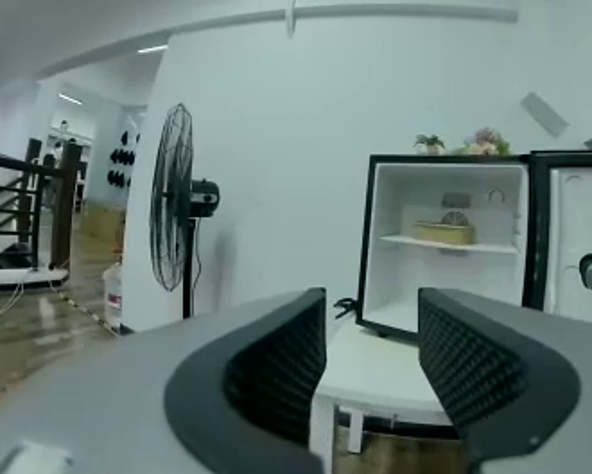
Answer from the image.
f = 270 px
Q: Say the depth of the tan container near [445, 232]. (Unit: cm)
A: 61.2 cm
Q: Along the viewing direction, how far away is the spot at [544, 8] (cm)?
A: 62.1 cm
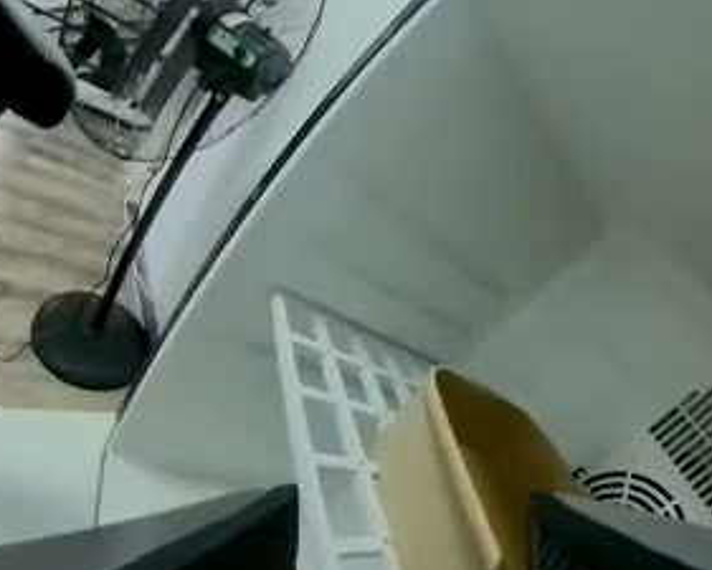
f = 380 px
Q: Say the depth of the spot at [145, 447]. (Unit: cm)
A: 27.5 cm
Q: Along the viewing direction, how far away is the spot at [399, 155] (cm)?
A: 18.7 cm
